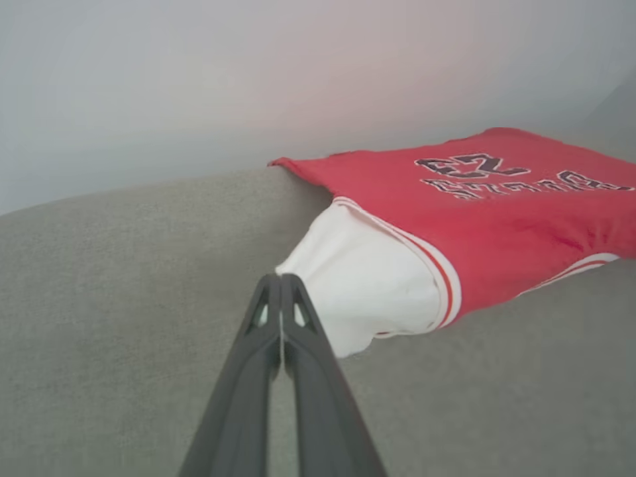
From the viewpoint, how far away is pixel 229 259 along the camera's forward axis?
290 mm

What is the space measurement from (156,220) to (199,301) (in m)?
0.103

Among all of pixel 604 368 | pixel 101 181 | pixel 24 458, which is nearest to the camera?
pixel 24 458

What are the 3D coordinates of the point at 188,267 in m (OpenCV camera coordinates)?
(-0.115, 0.026, 0.281)

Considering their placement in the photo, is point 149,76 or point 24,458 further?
point 149,76

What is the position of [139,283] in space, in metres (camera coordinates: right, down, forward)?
(-0.154, 0.040, 0.268)

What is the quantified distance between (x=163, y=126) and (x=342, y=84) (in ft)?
0.757

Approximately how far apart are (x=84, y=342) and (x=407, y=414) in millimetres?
249

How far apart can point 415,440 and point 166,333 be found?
0.647 ft

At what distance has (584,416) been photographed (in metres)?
0.256

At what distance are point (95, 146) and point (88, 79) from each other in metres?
0.103

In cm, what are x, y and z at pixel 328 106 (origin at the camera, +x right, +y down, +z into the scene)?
(1.3, -17.1, 41.9)

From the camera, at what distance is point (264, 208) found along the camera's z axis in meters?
0.329

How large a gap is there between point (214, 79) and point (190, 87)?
0.030m

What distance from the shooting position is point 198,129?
0.407 m

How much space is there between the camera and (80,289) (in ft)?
0.855

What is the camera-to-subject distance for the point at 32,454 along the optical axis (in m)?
0.198

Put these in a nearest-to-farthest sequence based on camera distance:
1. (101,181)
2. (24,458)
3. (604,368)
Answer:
(24,458)
(604,368)
(101,181)

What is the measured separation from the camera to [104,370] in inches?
9.02

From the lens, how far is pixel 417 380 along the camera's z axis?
25.1 cm

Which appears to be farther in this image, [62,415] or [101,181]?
[101,181]

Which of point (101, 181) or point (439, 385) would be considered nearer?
point (439, 385)

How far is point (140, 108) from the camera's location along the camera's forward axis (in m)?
0.364
